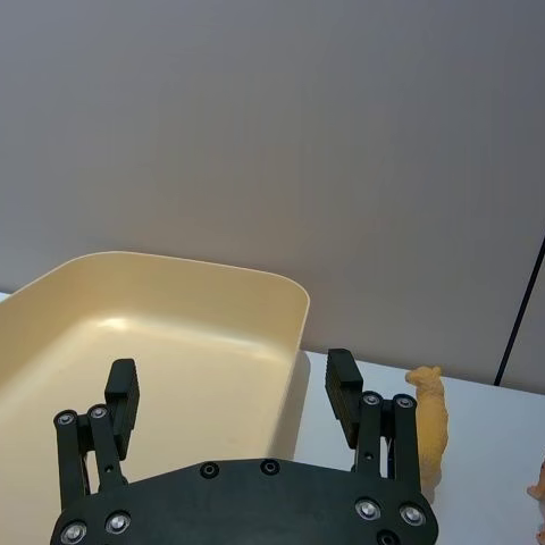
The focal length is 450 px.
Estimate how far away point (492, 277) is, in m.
0.369
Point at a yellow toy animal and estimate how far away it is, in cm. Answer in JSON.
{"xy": [425, 377], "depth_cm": 31.8}
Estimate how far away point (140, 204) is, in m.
0.451
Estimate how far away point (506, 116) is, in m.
0.318
